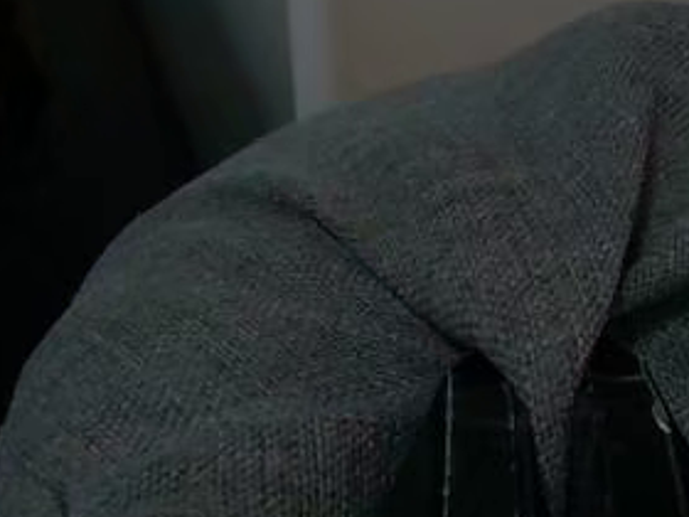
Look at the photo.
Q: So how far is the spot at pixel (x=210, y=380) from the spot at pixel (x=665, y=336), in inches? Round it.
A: 2 in
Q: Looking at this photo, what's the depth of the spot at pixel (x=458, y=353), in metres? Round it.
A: 0.11 m
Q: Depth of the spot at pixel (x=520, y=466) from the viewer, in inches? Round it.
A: 3 in
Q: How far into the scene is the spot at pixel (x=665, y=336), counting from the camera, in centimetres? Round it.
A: 10 cm
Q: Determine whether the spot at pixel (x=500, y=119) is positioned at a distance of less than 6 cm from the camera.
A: no
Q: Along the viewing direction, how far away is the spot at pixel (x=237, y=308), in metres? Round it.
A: 0.12 m
